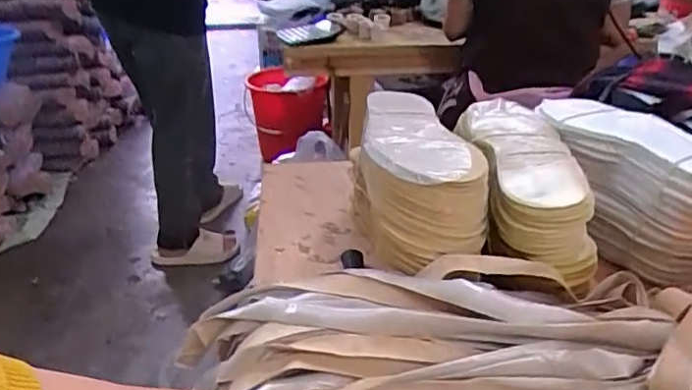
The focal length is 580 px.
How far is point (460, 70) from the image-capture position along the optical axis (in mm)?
1656

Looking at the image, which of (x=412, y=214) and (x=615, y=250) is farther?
(x=615, y=250)

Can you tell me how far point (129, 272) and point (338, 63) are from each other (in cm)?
92.4

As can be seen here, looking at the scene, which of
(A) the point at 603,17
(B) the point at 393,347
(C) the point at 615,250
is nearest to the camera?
(B) the point at 393,347

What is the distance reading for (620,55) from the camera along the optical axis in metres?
1.452

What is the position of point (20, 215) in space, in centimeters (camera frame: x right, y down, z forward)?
(-116.4, 7.4, 209.7)

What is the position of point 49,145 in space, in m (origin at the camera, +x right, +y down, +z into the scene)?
(-1.173, -0.194, 2.324)

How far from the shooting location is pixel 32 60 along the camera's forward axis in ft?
7.397

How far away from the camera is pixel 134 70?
161.3cm

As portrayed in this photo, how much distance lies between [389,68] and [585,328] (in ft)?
4.092

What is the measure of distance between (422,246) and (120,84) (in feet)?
8.156

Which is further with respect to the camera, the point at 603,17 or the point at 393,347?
the point at 603,17

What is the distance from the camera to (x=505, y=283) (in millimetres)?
534

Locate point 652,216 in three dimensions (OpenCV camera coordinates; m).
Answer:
(0.317, 0.022, 0.603)

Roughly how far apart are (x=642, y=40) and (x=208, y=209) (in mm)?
1540

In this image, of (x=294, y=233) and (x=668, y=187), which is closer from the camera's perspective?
(x=668, y=187)

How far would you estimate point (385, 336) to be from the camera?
0.482 meters

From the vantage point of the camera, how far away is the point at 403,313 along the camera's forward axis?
0.489 metres

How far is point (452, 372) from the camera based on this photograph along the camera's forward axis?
1.495 feet

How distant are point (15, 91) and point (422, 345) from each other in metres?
2.037

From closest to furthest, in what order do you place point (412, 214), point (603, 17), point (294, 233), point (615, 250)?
point (412, 214) → point (615, 250) → point (294, 233) → point (603, 17)

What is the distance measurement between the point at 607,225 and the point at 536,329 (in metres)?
0.225

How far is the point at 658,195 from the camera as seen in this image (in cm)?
59.3
